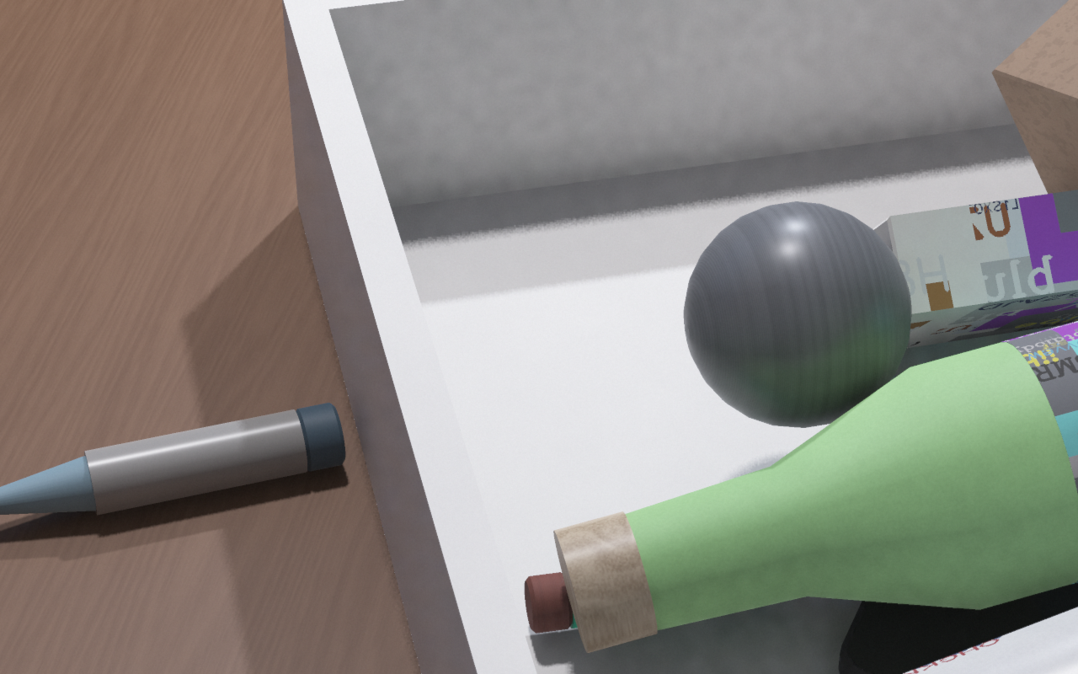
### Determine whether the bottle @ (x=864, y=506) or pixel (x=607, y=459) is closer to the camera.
the bottle @ (x=864, y=506)

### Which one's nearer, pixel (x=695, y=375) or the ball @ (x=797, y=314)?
the ball @ (x=797, y=314)

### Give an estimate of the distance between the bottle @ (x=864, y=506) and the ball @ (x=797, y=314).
0.052 m

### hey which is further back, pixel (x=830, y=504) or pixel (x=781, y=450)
pixel (x=781, y=450)

